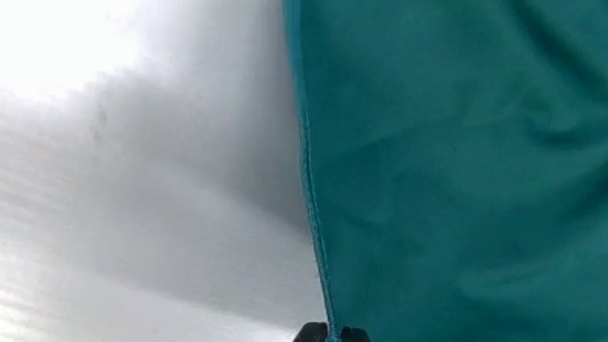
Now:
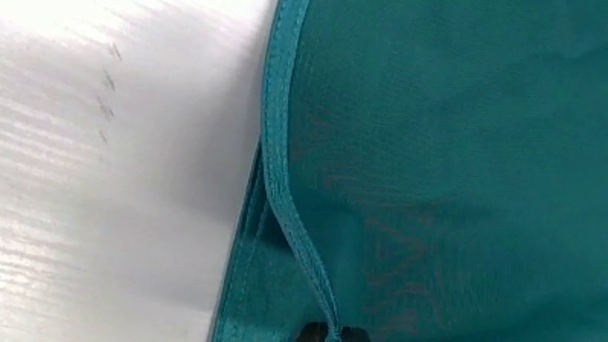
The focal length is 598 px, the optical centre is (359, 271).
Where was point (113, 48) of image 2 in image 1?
[105, 90]
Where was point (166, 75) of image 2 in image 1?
[150, 115]
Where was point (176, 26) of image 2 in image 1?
[159, 77]
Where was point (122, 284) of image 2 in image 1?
[104, 286]
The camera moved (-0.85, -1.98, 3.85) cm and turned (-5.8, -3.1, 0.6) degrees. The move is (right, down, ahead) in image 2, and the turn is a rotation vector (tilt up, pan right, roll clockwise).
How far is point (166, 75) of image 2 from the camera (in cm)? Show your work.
Match in image 1: (150, 115)
Lens distortion: small
Without the rotation = (150, 115) rotated by (5.8, 3.1, -0.6) degrees = (178, 54)
Shift in y = 54 - 75 = -21 px
Pixels from centre = 54 - 271 = -217 px
Depth = (focal length × move down - pixels from centre × move ahead) / shift = (598 × (-1.98) - (-217) × 3.85) / (-21) = (-1184.04 - (-835.45)) / (-21) = -348.59 / (-21) = 16.6 cm
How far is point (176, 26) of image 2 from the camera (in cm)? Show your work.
Match in image 1: (159, 77)
Lens distortion: small
Without the rotation = (159, 77) rotated by (5.8, 3.1, -0.6) degrees = (185, 14)
Shift in y = 14 - 26 = -12 px
Pixels from centre = 14 - 271 = -257 px
Depth = (focal length × move down - pixels from centre × move ahead) / shift = (598 × (-1.98) - (-257) × 3.85) / (-12) = (-1184.04 - (-989.45)) / (-12) = -194.59 / (-12) = 16.2 cm
